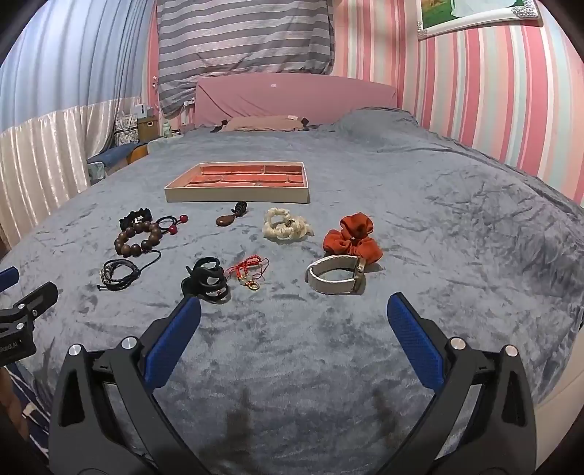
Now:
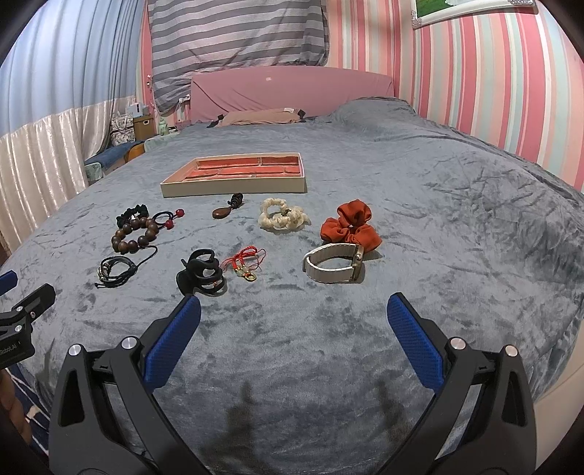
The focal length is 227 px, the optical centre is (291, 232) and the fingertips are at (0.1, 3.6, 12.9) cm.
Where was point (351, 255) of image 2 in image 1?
[352, 267]
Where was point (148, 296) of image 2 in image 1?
[151, 301]
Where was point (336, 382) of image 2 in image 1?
[336, 391]
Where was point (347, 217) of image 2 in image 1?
[349, 229]
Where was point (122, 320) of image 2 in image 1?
[125, 323]
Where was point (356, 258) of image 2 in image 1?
[357, 270]
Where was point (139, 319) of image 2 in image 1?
[142, 324]
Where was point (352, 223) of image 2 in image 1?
[354, 235]
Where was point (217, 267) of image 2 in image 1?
[221, 276]
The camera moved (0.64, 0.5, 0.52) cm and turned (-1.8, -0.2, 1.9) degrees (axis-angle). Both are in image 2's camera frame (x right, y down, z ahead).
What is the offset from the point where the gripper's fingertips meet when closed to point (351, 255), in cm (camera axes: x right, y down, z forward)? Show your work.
Same point in image 1: (352, 267)
Lens distortion: small
Corrected for the turn = (352, 267) rotated by (1.8, 0.2, -1.9) degrees = (354, 258)
Parallax in x = 354 - 351 = 3 px, too small to triangulate
Estimated depth ≈ 30.8 cm
Right of the camera ≈ 8.3 cm
Down from the camera ≈ 3.2 cm
Offset = (right, down, depth) - fingertips = (8.3, 3.2, 30.8) - (0.1, 3.6, 12.9) = (8.2, -0.4, 17.9) cm
Between the fingers? no
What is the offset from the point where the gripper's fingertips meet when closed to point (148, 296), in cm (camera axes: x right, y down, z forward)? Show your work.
Same point in image 1: (151, 301)
Lens distortion: too large to triangulate
Estimated depth ≈ 22.3 cm
Right of the camera ≈ -17.2 cm
Down from the camera ≈ 7.7 cm
Offset = (right, down, depth) - fingertips = (-17.2, 7.7, 22.3) - (0.1, 3.6, 12.9) = (-17.3, 4.1, 9.4) cm
Between the fingers? no
